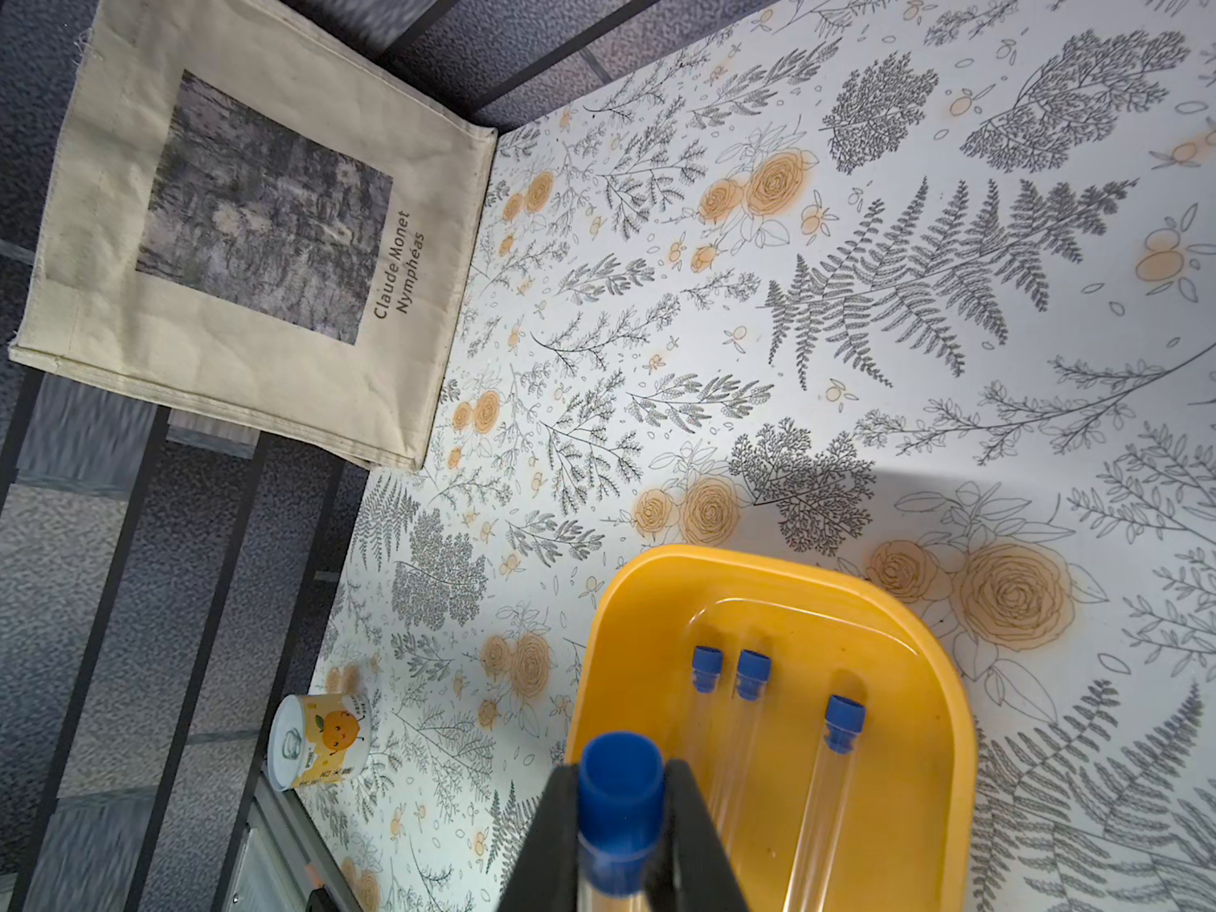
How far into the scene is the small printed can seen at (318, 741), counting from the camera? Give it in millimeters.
474
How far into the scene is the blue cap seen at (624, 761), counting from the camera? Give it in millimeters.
87
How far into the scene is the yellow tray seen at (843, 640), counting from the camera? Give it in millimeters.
250
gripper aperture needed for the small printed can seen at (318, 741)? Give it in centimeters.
8.6
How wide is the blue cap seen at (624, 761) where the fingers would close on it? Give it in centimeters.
1.3
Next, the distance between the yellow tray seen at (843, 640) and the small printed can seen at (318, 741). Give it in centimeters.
45.2
